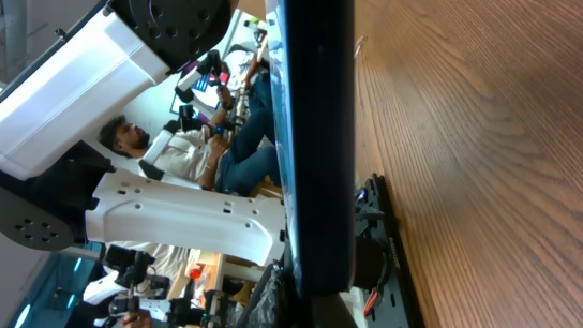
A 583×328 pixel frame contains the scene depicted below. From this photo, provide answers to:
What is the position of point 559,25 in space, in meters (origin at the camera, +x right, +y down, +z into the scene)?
(0.274, -0.142, 0.336)

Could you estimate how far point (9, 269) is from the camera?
11.735 feet

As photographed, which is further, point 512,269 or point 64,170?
point 64,170

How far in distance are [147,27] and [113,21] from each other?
2.1 cm

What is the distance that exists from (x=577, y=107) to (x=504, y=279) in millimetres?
167

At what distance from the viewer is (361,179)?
610 millimetres

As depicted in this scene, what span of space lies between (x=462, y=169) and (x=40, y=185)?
0.429 m

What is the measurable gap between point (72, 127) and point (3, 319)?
4439 millimetres

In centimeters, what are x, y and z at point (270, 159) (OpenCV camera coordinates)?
(-10.8, -2.6, 185.3)

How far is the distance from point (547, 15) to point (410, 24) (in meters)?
0.296

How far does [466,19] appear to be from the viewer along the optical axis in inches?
18.83

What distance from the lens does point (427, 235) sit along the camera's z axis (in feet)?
1.372

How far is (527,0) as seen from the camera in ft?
1.263

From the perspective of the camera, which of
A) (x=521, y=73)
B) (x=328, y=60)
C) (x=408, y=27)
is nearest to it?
(x=328, y=60)

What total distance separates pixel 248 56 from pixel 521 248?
142.87 inches

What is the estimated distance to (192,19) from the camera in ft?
0.700

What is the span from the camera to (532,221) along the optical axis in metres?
0.302

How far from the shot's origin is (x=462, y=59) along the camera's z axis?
0.461m

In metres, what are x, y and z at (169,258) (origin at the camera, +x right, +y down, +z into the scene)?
(-0.678, 0.530, 1.986)

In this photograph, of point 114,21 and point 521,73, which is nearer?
point 114,21

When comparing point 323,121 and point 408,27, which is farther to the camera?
point 408,27

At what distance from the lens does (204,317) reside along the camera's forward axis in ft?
4.369

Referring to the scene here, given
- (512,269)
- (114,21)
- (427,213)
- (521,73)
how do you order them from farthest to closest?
(427,213), (521,73), (512,269), (114,21)
